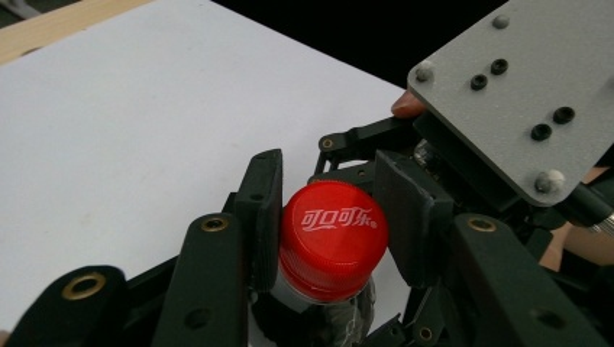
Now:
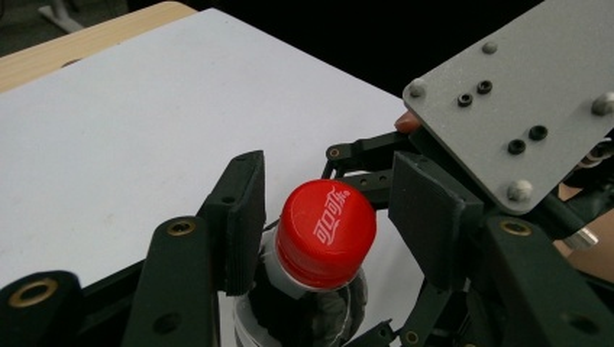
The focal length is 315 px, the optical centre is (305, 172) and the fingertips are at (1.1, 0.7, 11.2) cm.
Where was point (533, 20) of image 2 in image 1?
out of view
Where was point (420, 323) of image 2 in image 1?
[432, 317]
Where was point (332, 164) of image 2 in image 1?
[325, 155]
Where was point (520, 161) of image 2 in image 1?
[546, 147]
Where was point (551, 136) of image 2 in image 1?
[578, 119]
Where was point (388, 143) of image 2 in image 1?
[385, 130]
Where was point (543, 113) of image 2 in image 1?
[567, 93]
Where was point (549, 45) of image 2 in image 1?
[570, 15]
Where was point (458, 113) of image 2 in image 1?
[471, 97]
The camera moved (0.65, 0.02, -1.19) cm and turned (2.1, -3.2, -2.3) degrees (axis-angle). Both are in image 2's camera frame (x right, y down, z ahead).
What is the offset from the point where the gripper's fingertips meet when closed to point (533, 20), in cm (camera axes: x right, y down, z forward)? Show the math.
Same point in image 1: out of view, so can't triangulate
Estimated depth ≈ 11.0 cm
Right of the camera ≈ 8.1 cm
Down from the camera ≈ -5.4 cm
Offset = (right, down, depth) − fingertips = (8.1, -5.4, 11.0) − (1.1, 0.7, 11.2) = (7.0, -6.1, -0.2) cm
Between the fingers? no
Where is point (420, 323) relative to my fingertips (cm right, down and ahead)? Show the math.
Same point in image 1: (432, 317)
Lens distortion: small
Without the rotation = (432, 317) rotated by (-2.1, 3.2, 2.3) degrees = (449, 341)
Parallax in x = 449 − 420 = 29 px
Pixels from centre = 449 − 305 = 144 px
Depth = (focal length × move right − pixels from centre × move ahead) ÷ parallax = (315 × 0.65 − 144 × (-1.19)) ÷ 29 = (204.75 − (-171.36)) ÷ 29 = 376.11 ÷ 29 = 13.0 cm
Right of the camera = (x − centre x) × depth ÷ focal length = (420 − 305) × 13.0 ÷ 315 = 4.7 cm
Down from the camera = (y − centre y) × depth ÷ focal length = (323 − 172) × 13.0 ÷ 315 = 6.2 cm
Offset = (right, down, depth) − fingertips = (4.7, 6.2, 13.0) − (1.1, 0.7, 11.2) = (3.6, 5.5, 1.8) cm
Between the fingers? no
